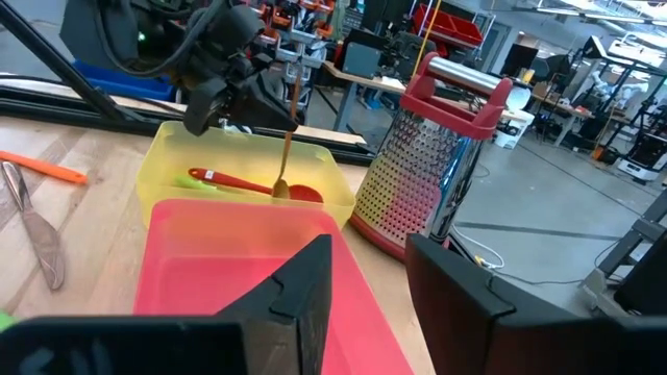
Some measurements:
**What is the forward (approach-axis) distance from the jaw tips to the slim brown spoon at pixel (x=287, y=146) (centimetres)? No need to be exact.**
38 centimetres

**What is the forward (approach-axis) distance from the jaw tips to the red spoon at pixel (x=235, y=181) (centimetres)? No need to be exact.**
37 centimetres

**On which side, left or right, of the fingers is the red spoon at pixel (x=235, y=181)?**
left

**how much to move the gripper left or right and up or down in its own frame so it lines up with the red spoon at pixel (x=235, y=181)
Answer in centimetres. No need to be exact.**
left 16 centimetres, down 11 centimetres

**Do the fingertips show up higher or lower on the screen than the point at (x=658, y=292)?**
higher

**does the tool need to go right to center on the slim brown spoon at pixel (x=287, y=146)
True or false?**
false

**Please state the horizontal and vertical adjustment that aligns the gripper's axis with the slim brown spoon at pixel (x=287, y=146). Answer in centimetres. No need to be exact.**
left 8 centimetres, down 6 centimetres

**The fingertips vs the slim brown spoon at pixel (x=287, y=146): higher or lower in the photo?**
lower

